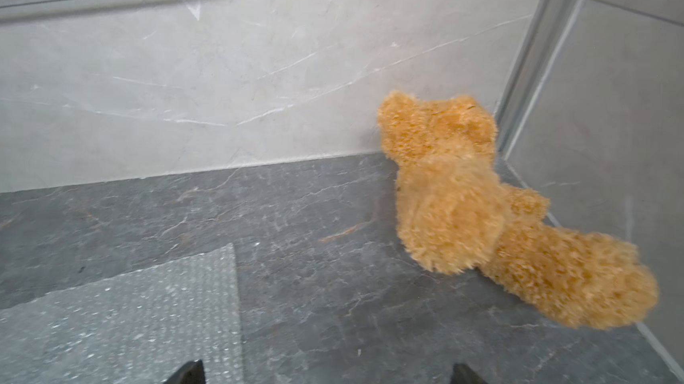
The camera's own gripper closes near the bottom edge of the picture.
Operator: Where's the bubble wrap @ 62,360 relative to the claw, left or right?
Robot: left
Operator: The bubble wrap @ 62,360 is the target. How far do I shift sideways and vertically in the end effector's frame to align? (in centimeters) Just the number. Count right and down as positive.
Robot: (-26.6, 14.5)
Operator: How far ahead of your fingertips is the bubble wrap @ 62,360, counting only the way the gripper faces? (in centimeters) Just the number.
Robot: 11.5
